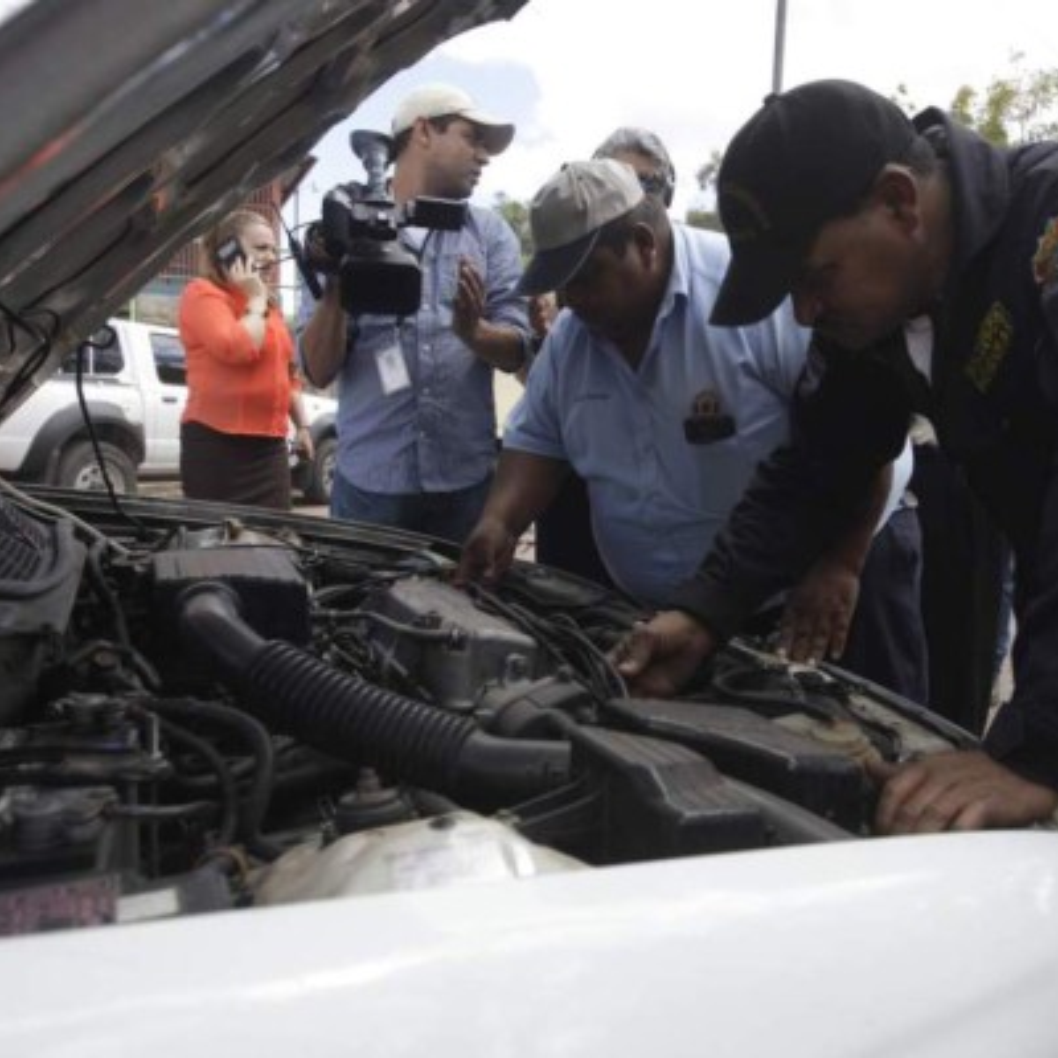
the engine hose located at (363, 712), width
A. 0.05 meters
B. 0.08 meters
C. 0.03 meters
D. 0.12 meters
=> B. 0.08 meters
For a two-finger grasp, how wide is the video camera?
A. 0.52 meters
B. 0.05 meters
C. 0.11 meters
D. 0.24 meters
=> D. 0.24 meters
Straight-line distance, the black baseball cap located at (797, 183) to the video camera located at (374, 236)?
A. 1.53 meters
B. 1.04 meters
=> B. 1.04 meters
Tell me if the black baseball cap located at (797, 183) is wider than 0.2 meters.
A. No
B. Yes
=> A. No
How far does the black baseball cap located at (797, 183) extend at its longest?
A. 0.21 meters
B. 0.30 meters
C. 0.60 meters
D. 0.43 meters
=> B. 0.30 meters
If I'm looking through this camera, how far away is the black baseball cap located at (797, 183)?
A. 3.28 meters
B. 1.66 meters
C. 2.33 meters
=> B. 1.66 meters
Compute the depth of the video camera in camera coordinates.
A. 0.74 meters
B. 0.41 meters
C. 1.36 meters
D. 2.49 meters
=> D. 2.49 meters
